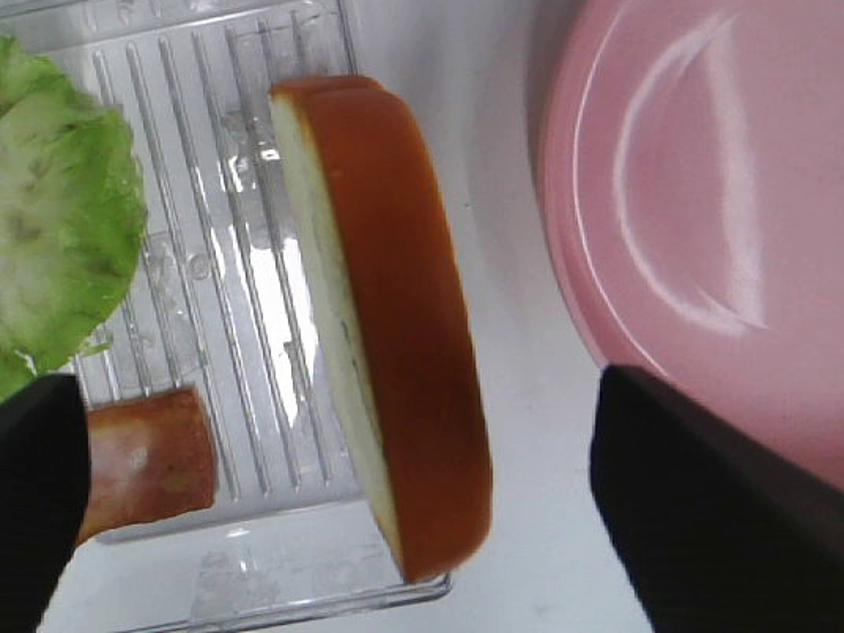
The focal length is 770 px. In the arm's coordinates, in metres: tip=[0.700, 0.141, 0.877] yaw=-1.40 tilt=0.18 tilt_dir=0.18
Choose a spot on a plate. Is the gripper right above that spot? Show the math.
Plate: at (692, 148)
Where the gripper would land: (330, 238)
Error right in the picture: about 0.116 m
Error up in the picture: about 0.034 m
Picture right, in the arm's axes = (cos(yaw), sin(yaw)) = (cos(-1.40), sin(-1.40)) = (0.170, -0.985)
Picture up, in the arm's axes = (-sin(yaw), cos(yaw)) = (0.985, 0.170)
Move = error right * picture right + error up * picture up = 0.116 * (0.170, -0.985) + 0.034 * (0.985, 0.170) = (0.053, -0.108) m
Target = tip + move = (0.700, 0.141) + (0.053, -0.108) = (0.753, 0.033) m
Distance to move = sqrt(0.053^2 + (-0.108)^2) = 0.120 m
Lined up (within 0.02 m)? 0.120 >= 0.02, so no
